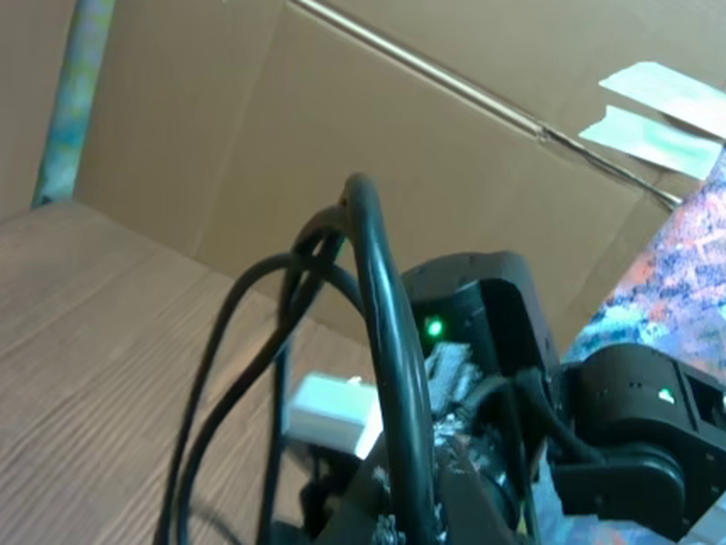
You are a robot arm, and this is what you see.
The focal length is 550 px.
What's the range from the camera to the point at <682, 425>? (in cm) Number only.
21.8
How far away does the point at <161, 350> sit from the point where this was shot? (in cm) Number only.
73.6
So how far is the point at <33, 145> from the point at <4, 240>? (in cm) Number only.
13.4
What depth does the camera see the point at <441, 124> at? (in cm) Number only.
73.5
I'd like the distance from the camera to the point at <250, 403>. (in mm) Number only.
723
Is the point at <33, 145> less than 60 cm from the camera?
no
